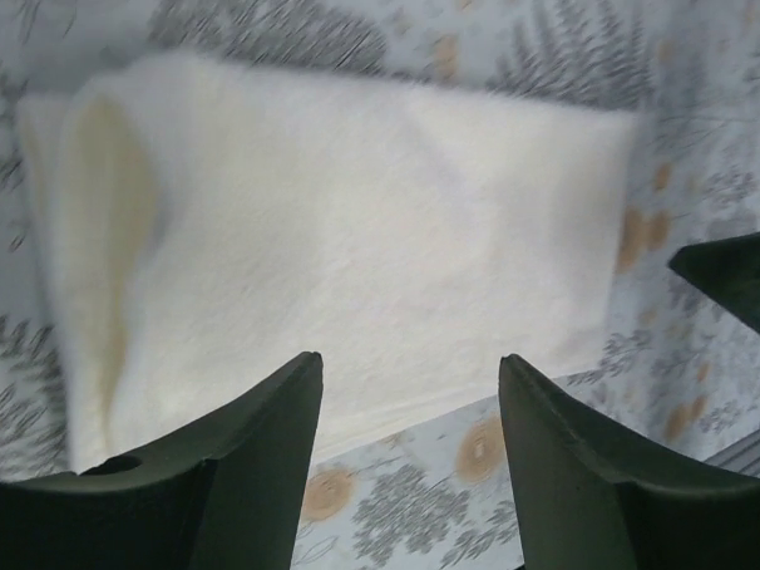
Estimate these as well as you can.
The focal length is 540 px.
For the fingertips to be even with the towel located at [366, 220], the arm must advance 9.0cm.
The lateral correction needed for the towel is to the left.
